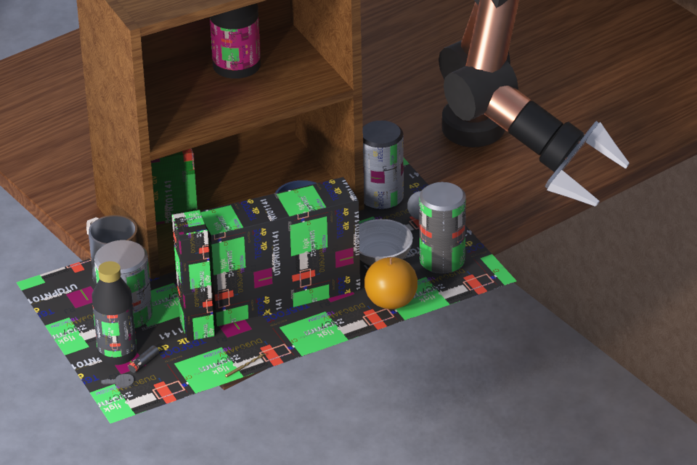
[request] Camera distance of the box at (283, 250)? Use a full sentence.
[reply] From the look of it, the box at (283, 250) is 359 centimetres from the camera.
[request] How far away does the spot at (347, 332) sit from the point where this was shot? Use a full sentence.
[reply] From the viewpoint of this photo, the spot at (347, 332) is 362 centimetres away.
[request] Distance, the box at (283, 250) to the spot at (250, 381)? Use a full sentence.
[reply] The Euclidean distance from the box at (283, 250) to the spot at (250, 381) measures 126 centimetres.
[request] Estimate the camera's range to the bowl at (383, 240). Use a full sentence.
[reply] The distance between the lens and the bowl at (383, 240) is 377 centimetres.
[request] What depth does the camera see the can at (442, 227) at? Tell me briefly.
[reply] The depth of the can at (442, 227) is 366 centimetres.
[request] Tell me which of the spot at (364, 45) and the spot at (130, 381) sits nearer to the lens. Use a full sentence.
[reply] Out of the spot at (364, 45) and the spot at (130, 381), closest to the camera is the spot at (130, 381).
